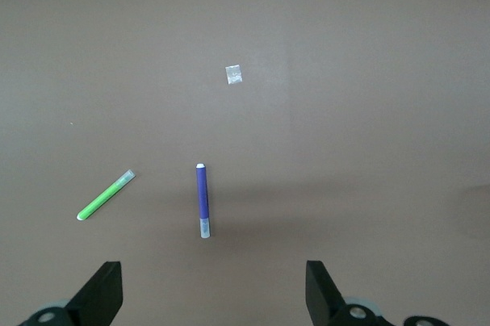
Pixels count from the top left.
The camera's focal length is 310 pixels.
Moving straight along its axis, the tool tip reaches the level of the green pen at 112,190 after 16 in.
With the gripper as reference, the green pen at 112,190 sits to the left.
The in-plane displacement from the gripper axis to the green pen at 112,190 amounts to 8 in to the left and 2 in down.
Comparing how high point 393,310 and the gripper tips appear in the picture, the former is lower.
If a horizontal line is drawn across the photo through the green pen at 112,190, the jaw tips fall below it.
